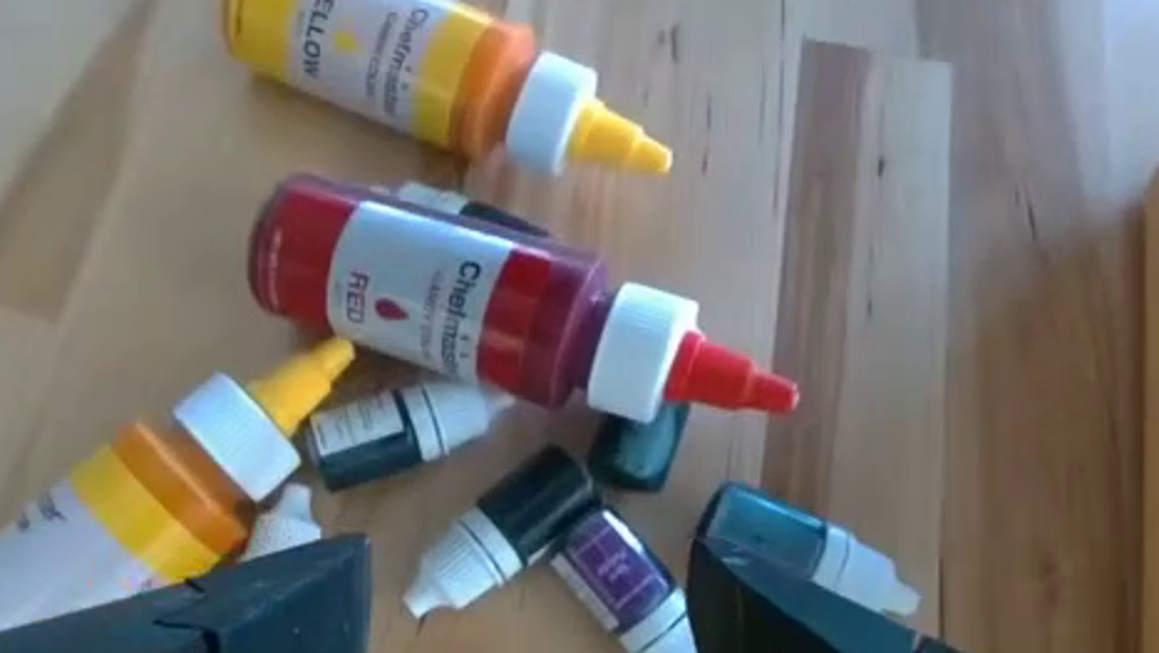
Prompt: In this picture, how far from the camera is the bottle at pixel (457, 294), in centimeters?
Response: 16.6 centimeters

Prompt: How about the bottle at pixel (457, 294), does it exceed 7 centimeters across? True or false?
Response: False

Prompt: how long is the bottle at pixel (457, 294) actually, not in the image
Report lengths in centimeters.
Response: 12.0 centimeters

